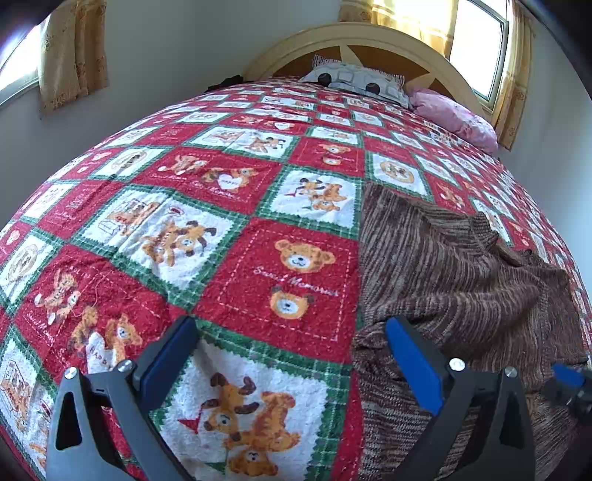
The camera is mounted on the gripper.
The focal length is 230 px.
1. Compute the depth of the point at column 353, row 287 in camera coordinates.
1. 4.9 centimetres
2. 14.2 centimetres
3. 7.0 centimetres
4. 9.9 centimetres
2. 14.2 centimetres
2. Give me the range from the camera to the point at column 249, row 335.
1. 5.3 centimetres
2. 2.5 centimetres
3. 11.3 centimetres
3. 11.3 centimetres
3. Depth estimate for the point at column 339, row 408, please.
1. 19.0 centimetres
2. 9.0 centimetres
2. 9.0 centimetres
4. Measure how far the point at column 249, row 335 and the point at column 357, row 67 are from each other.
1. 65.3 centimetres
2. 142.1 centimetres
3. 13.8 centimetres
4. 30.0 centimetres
2. 142.1 centimetres
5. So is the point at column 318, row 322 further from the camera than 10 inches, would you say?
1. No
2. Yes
1. No
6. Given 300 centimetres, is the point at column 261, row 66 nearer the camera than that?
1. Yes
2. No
1. Yes
